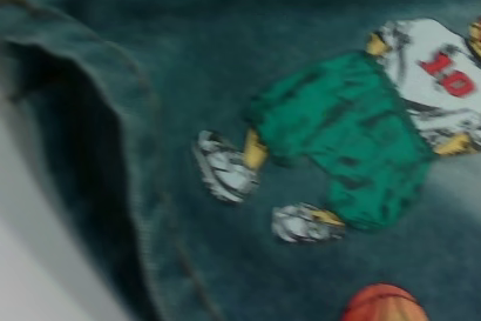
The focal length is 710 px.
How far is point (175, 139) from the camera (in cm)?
21.4
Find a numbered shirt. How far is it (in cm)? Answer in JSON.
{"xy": [453, 97], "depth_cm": 26.3}
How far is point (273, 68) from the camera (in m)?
0.238
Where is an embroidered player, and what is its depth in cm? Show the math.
Position in the image: (372, 114)
Edges: (334, 58), (412, 203)
Size in the image = sqrt((412 - 334)^2 + (203 - 58)^2) = 165 px
Actual size ≈ 5.5 cm
Distance from the camera = focal length * actual size / size in the image = 710 * 5.5 / 165 = 23.7 cm
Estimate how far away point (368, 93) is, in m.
0.247
